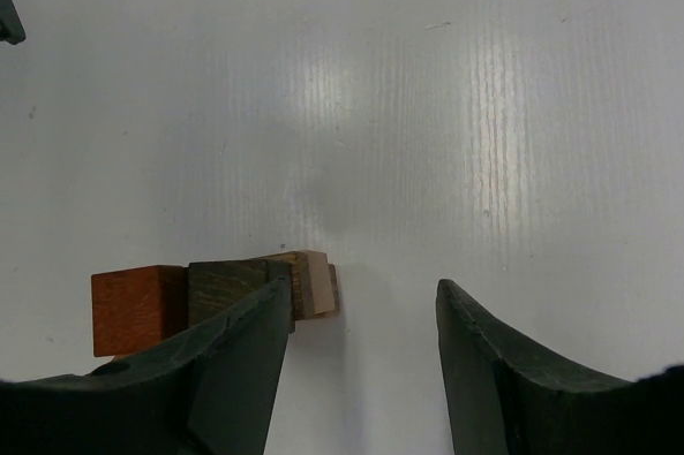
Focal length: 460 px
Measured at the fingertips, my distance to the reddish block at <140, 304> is 3.1in.
